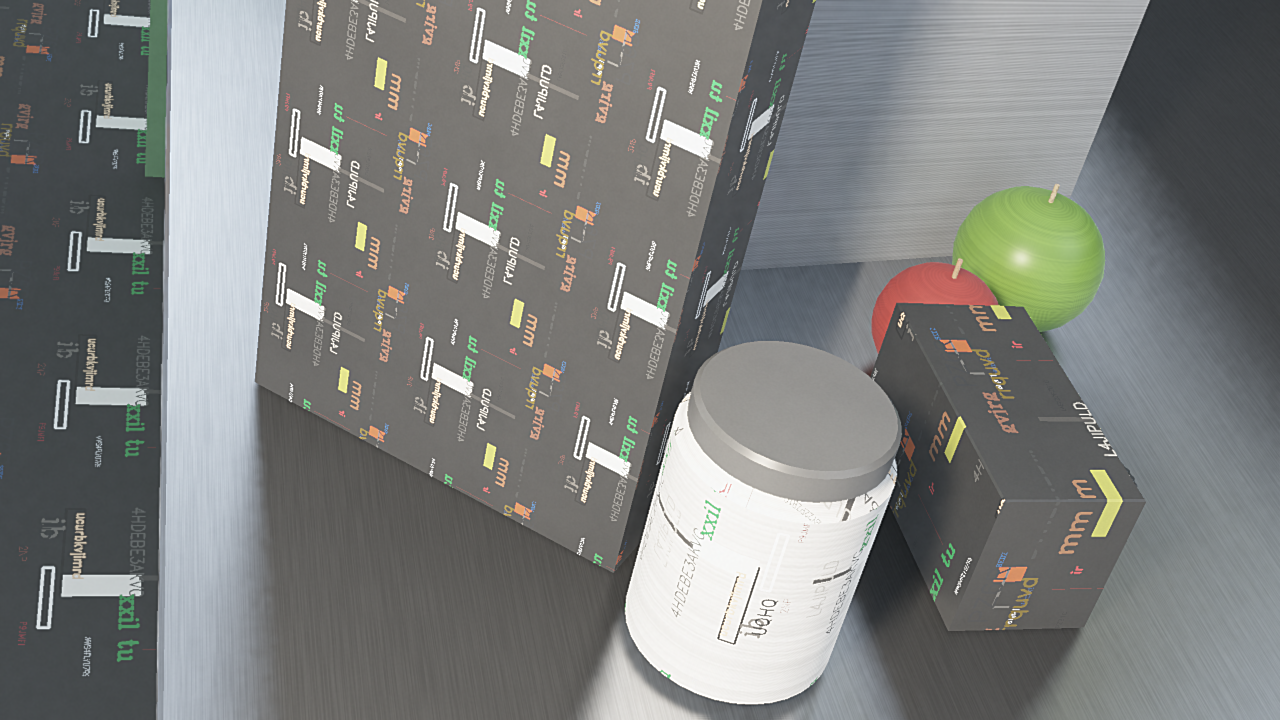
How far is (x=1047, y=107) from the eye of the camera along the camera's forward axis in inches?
36.83

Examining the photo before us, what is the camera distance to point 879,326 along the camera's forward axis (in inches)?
33.72

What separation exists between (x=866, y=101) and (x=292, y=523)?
0.365 m

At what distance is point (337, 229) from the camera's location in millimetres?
710

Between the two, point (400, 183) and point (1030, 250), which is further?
point (1030, 250)

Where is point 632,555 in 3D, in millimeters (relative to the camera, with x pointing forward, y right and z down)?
(737, -3, 82)

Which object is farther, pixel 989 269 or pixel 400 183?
pixel 989 269

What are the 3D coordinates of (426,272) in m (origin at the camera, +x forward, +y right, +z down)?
(0.697, -0.085, -0.035)

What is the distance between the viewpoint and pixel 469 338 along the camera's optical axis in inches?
27.67

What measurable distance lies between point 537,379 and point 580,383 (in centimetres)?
2.0

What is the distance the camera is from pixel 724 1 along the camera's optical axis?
0.578m

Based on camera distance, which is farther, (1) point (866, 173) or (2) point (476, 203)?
(1) point (866, 173)

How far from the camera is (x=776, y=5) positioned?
0.587 m

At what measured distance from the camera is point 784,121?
0.874 meters

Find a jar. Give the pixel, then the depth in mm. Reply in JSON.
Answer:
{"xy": [762, 520], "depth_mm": 620}

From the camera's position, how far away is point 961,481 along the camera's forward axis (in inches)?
28.68

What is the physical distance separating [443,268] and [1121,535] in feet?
0.974

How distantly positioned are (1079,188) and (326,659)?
1.985ft
